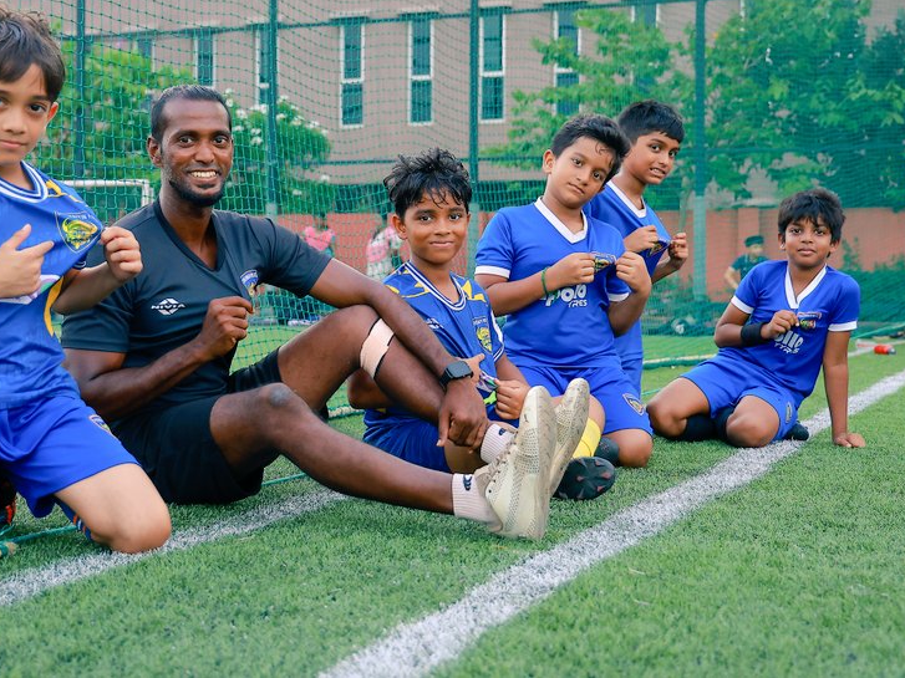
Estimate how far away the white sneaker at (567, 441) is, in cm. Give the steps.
Opposite edges: (569, 383), (561, 484)
True span across the view: about 27.8 cm
Span in pixels = sqrt((569 - 561)^2 + (484 - 383)^2) = 101 px
Focal length: about 1080 px
Depth = focal length * true span / span in pixels = 1080 * 27.8 / 101 = 297.3 cm
